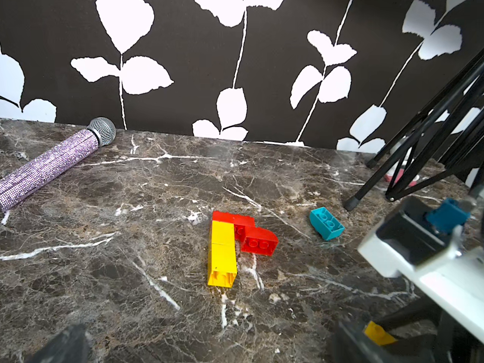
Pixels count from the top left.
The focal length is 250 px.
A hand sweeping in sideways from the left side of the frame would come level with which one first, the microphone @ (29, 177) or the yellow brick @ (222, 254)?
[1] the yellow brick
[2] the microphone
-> 2
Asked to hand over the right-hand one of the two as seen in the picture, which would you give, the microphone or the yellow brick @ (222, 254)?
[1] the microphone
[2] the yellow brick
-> 2
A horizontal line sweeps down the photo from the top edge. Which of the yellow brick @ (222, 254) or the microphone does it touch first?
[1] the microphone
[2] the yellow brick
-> 1
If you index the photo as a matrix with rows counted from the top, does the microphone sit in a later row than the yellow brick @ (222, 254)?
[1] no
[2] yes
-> 1
